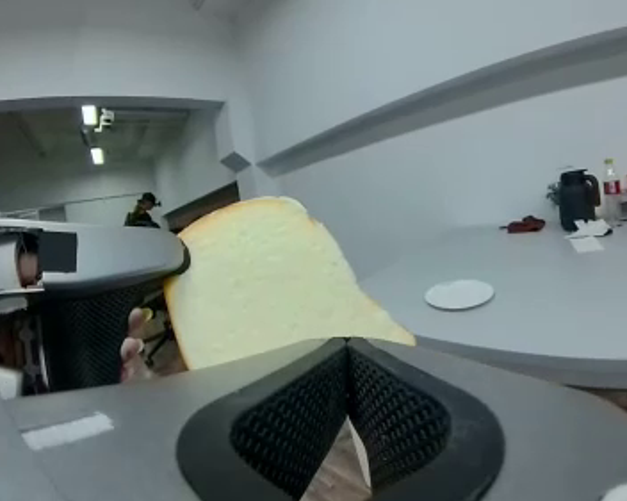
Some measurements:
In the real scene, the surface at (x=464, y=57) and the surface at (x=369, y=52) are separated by 55.1cm, point to point.
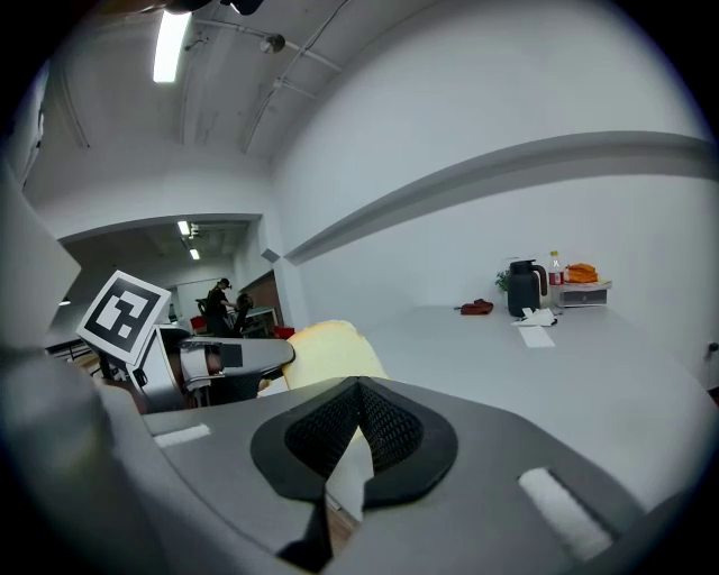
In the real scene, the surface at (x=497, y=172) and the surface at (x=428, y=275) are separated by 69.3cm, point to point.
